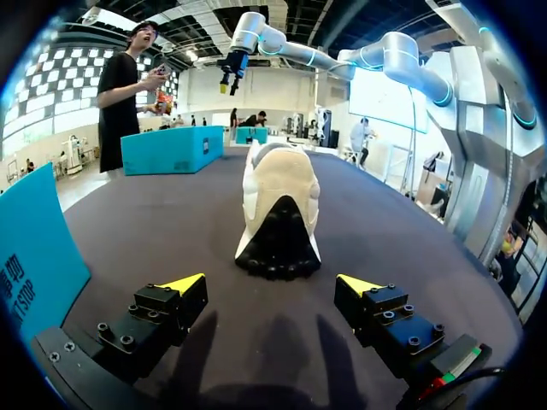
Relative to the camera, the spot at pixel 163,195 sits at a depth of 0.341 m.
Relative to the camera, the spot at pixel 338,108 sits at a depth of 4.521 m.
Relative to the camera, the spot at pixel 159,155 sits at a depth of 0.459 m.
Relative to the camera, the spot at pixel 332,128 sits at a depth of 4.665 m.
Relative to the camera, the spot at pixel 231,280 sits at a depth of 0.166 m.
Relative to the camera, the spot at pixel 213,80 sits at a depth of 5.364 m.
